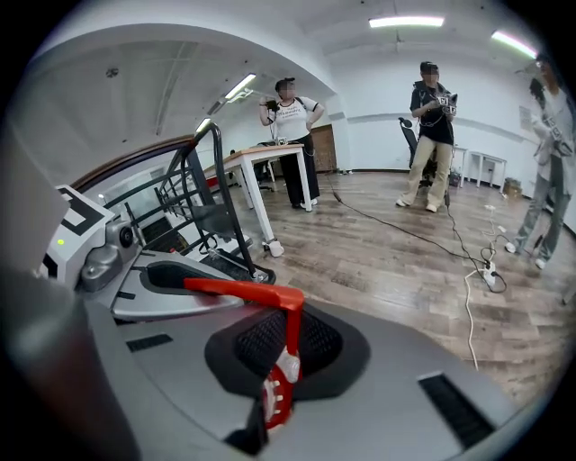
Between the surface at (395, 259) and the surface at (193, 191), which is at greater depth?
the surface at (193, 191)
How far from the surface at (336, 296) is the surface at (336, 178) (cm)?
around 307.1 cm
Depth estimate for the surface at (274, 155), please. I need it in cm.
around 99.9 cm
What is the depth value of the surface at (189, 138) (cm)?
around 72.3 cm
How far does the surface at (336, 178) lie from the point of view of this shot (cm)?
around 309.1 cm
